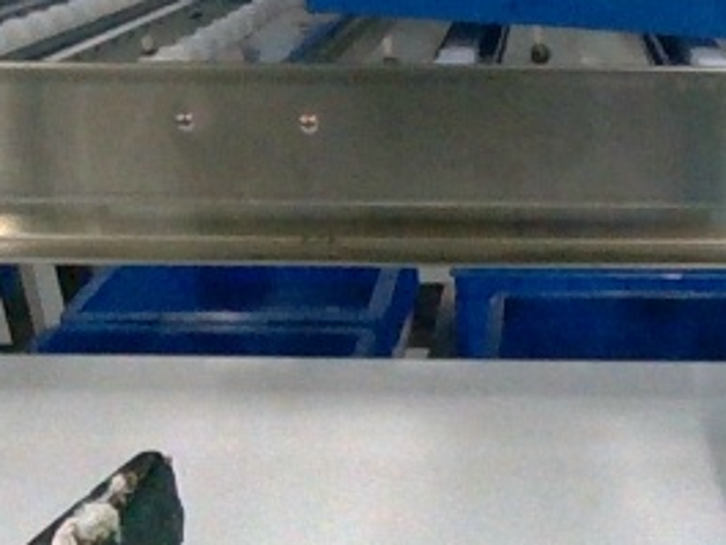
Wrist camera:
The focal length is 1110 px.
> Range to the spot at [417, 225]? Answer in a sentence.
The spot at [417, 225] sits 53.4 cm from the camera.
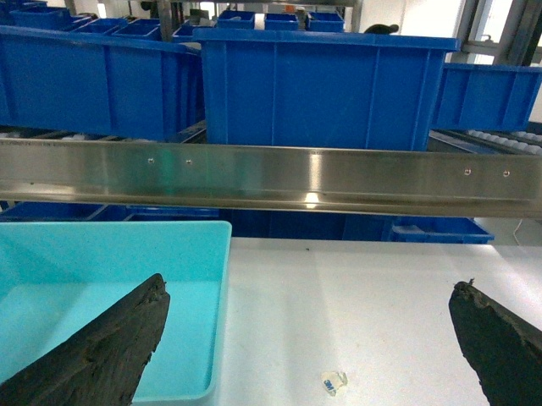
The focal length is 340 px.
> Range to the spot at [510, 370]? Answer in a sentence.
The spot at [510, 370] sits 7.8 cm from the camera.
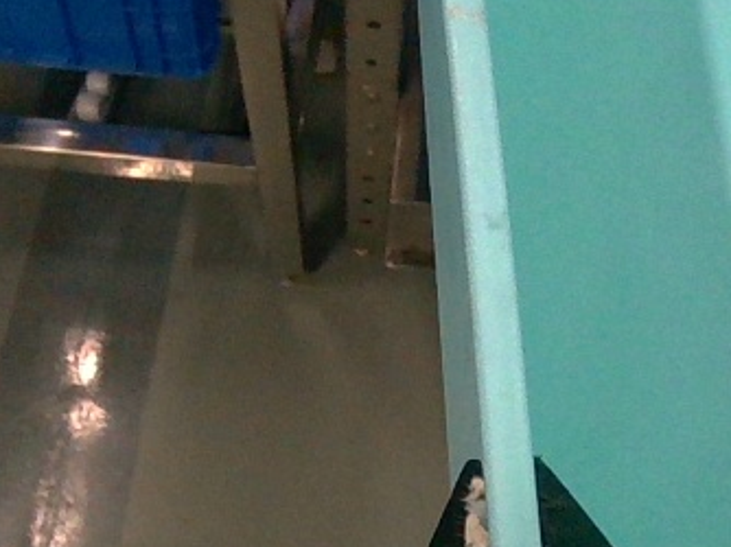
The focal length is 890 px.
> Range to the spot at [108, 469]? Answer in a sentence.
The spot at [108, 469] sits 98.3 cm from the camera.
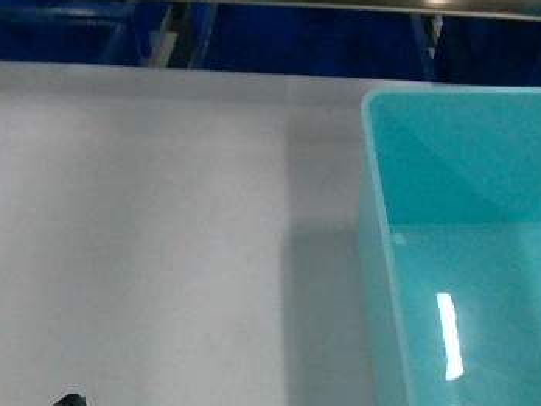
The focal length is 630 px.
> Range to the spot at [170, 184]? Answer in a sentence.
The spot at [170, 184] sits 40.1 cm from the camera.
